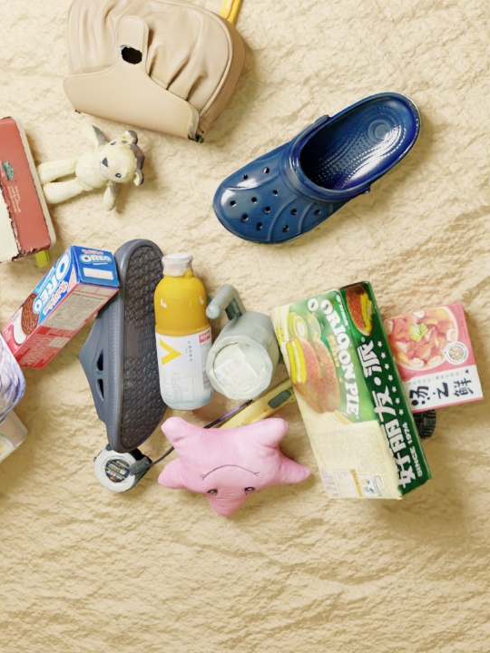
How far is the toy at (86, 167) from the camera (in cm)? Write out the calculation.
Opposite edges: (37, 167), (143, 167)
Actual size across the line of sight ~ 12.7 cm
Size in the image = 143 - 37 = 106 px
Focal length ~ 830 px
Distance from the camera = focal length * actual size / size in the image = 830 * 12.7 / 106 = 99.4 cm
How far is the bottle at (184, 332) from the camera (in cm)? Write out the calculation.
Opposite edges: (180, 252), (186, 410)
Actual size across the line of sight ~ 19.2 cm
Size in the image = sqrt((186 - 180)**2 + (410 - 252)**2) = 158 px
Distance from the camera = focal length * actual size / size in the image = 830 * 19.2 / 158 = 100.9 cm
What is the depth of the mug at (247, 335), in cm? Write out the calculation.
Opposite edges: (232, 285), (234, 400)
Actual size across the line of sight ~ 13.7 cm
Size in the image = sqrt((234 - 232)**2 + (400 - 285)**2) = 115 px
Distance from the camera = focal length * actual size / size in the image = 830 * 13.7 / 115 = 98.9 cm
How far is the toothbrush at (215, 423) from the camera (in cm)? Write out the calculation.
Opposite edges: (125, 471), (254, 401)
Actual size across the line of sight ~ 18.8 cm
Size in the image = sqrt((254 - 125)**2 + (471 - 401)**2) = 147 px
Distance from the camera = focal length * actual size / size in the image = 830 * 18.8 / 147 = 106.1 cm
